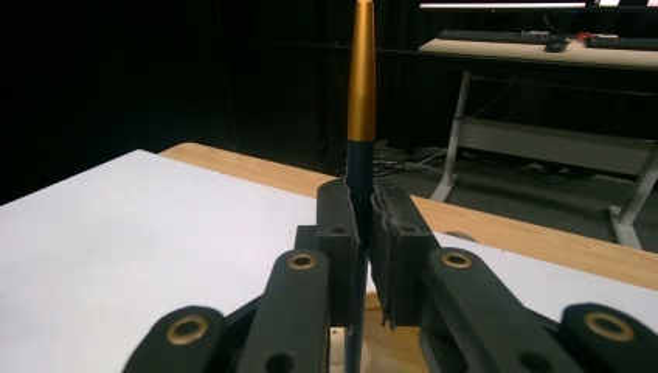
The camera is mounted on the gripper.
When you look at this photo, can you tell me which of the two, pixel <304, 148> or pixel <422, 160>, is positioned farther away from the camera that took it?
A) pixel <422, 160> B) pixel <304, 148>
A
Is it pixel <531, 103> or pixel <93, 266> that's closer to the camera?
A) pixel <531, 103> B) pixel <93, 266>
B
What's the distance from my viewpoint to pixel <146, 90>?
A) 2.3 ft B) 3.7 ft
B
